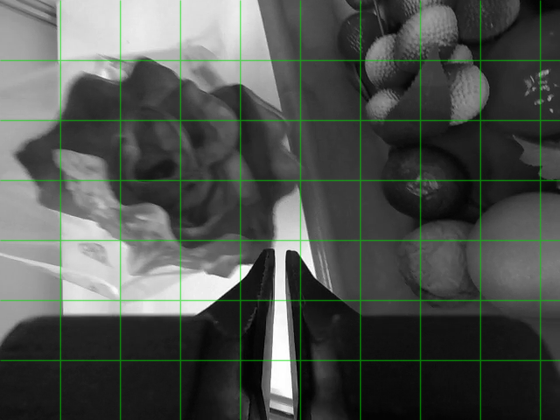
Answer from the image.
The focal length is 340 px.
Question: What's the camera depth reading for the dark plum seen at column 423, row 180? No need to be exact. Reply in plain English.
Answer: The camera sees the dark plum seen at column 423, row 180 at a depth of 0.25 m.

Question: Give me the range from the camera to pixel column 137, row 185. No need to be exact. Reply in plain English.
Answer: Pixel column 137, row 185 has a depth from the camera of 0.16 m.

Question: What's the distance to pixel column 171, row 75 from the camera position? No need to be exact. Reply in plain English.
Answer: The depth of pixel column 171, row 75 is 0.18 m.

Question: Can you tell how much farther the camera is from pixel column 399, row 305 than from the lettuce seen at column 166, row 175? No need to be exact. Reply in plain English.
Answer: The depth gap between the lettuce seen at column 166, row 175 and the farther pixel column 399, row 305 is 0.08 m.

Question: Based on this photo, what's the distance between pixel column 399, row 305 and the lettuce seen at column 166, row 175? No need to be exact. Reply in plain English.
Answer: The vector from pixel column 399, row 305 to the lettuce seen at column 166, row 175 has a length of 0.19 m.

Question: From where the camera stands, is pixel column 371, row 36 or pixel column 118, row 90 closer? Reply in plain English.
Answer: Weighing pixel column 371, row 36 against pixel column 118, row 90 for camera distance, the nearer is pixel column 118, row 90.

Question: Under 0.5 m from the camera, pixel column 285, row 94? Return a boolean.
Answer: true

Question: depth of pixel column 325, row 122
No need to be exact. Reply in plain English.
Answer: From the viewpoint of this photo, pixel column 325, row 122 is 0.26 m away.

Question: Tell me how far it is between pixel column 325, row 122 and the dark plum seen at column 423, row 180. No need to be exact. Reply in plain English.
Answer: Pixel column 325, row 122 and the dark plum seen at column 423, row 180 sit about 0.08 m from each other.

